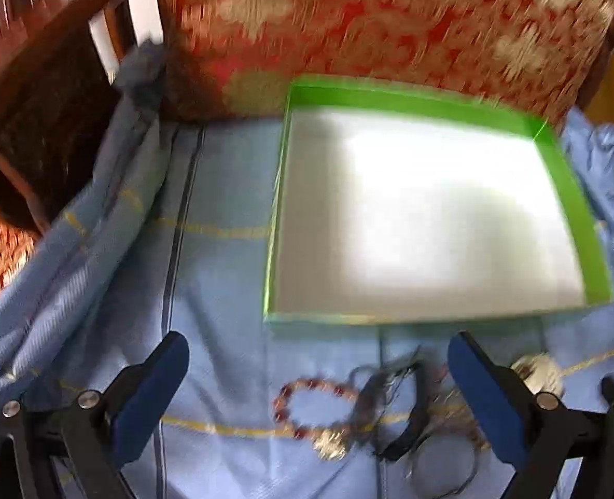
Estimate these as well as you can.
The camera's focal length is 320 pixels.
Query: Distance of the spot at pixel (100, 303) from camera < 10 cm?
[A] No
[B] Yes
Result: [A]
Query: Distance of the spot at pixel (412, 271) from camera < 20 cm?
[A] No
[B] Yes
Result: [A]
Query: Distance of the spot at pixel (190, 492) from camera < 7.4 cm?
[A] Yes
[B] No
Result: [B]
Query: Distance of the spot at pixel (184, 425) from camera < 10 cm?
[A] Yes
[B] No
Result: [B]
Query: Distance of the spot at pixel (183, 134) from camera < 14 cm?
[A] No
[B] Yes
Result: [A]
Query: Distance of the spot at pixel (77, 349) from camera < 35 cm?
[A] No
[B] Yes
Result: [B]
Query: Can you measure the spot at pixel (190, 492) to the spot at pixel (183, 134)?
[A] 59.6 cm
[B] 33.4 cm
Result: [B]
